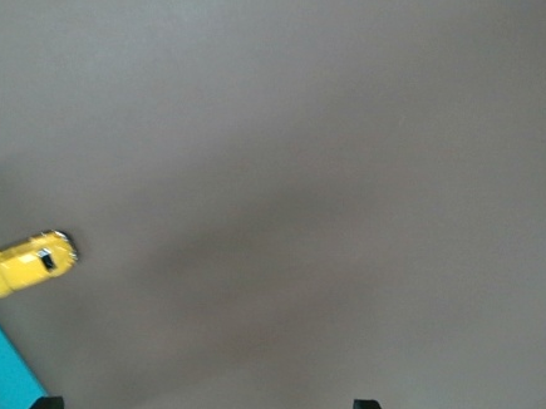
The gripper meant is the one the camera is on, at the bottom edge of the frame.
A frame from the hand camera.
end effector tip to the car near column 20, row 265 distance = 403 millimeters
